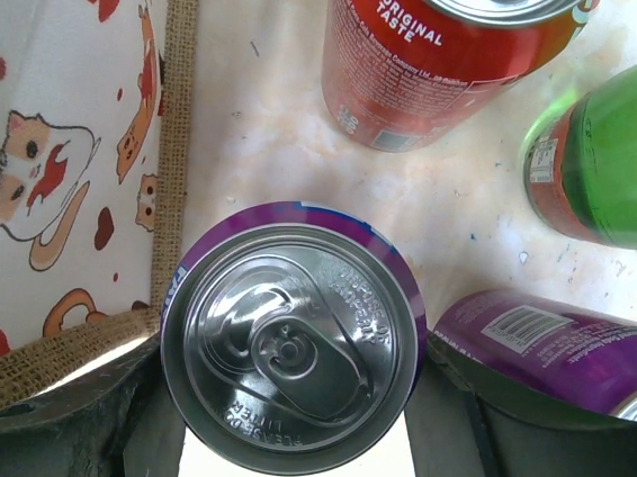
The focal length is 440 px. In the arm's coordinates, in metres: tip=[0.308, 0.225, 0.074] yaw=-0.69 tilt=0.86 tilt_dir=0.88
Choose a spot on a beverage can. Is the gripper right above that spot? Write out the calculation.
Beverage can: pixel (294, 326)
Spot straight below the gripper: (301, 329)
Offset right in the picture ~ -0.001 m
Offset up in the picture ~ 0.008 m
Picture right, in the arm's axes = (cos(yaw), sin(yaw)) = (cos(-0.69), sin(-0.69)) = (0.771, -0.637)
Picture up, in the arm's axes = (-sin(yaw), cos(yaw)) = (0.637, 0.771)
Move = offset right * picture right + offset up * picture up = -0.001 * (0.771, -0.637) + 0.008 * (0.637, 0.771) = (0.004, 0.007) m
New position = tip + move = (0.308, 0.225) + (0.004, 0.007) = (0.312, 0.232) m
Length of the move = sqrt(0.004**2 + 0.007**2) = 0.008 m
Lined up (within 0.02 m)? 0.008 < 0.02, so yes
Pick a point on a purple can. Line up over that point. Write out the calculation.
Purple can: pixel (603, 363)
Spot straight below the gripper: (301, 329)
Offset right in the picture ~ 0.073 m
Offset up in the picture ~ -0.001 m
Picture right, in the arm's axes = (cos(yaw), sin(yaw)) = (cos(-0.69), sin(-0.69)) = (0.771, -0.637)
Picture up, in the arm's axes = (-sin(yaw), cos(yaw)) = (0.637, 0.771)
Move = offset right * picture right + offset up * picture up = 0.073 * (0.771, -0.637) + (-0.001) * (0.637, 0.771) = (0.056, -0.047) m
New position = tip + move = (0.308, 0.225) + (0.056, -0.047) = (0.364, 0.178) m
Length of the move = sqrt(0.056**2 + (-0.047)**2) = 0.073 m
Lined up before moving (within 0.02 m)? 0.073 >= 0.02, so no
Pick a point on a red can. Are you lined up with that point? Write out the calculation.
Red can: pixel (414, 63)
Spot straight below the gripper: (301, 329)
Offset right in the picture ~ 0.026 m
Offset up in the picture ~ 0.069 m
Picture right, in the arm's axes = (cos(yaw), sin(yaw)) = (cos(-0.69), sin(-0.69)) = (0.771, -0.637)
Picture up, in the arm's axes = (-sin(yaw), cos(yaw)) = (0.637, 0.771)
Move = offset right * picture right + offset up * picture up = 0.026 * (0.771, -0.637) + 0.069 * (0.637, 0.771) = (0.064, 0.037) m
New position = tip + move = (0.308, 0.225) + (0.064, 0.037) = (0.372, 0.262) m
Length of the move = sqrt(0.064**2 + 0.037**2) = 0.074 m
Lined up (within 0.02 m)? 0.074 >= 0.02, so no
